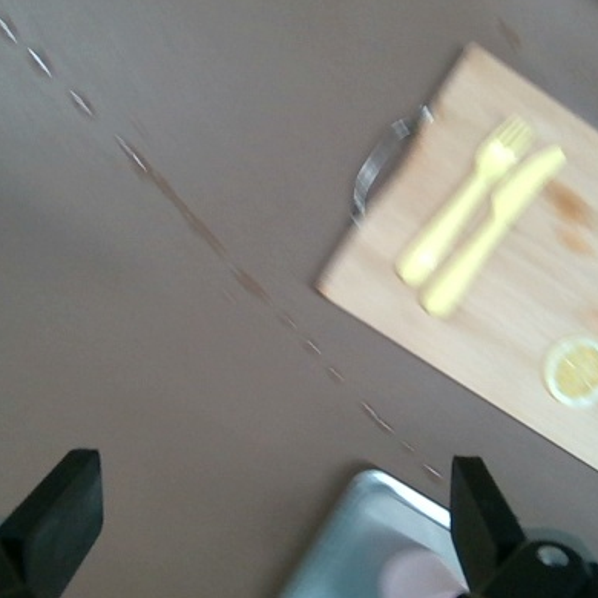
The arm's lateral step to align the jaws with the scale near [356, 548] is 4.3 cm right.
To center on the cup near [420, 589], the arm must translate right.
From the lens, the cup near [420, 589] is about 41.4 cm away.
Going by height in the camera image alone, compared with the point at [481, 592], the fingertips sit higher.
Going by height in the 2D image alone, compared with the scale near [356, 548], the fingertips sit higher.
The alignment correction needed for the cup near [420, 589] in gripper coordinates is 8.4 cm right and 18.8 cm down.
